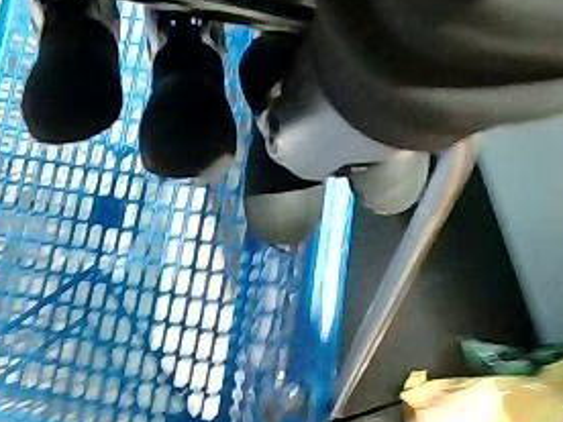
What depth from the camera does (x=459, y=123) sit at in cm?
7.8

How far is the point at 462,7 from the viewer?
59 mm

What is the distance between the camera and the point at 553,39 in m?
0.061

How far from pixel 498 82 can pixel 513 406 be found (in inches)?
22.48

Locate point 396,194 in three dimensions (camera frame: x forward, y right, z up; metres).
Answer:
(0.134, 0.023, 0.003)

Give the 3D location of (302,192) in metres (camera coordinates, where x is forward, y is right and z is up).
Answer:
(0.129, 0.004, 0.004)

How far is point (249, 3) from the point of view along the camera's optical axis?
4.24 inches

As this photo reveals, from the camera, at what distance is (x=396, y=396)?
0.628 metres

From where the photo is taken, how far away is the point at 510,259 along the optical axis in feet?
2.345

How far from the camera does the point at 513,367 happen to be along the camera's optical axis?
2.103 feet

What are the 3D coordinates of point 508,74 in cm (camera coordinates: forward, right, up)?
(6.7, 2.2, 1.4)

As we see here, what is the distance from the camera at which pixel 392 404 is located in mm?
627

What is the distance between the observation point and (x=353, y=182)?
0.135 metres
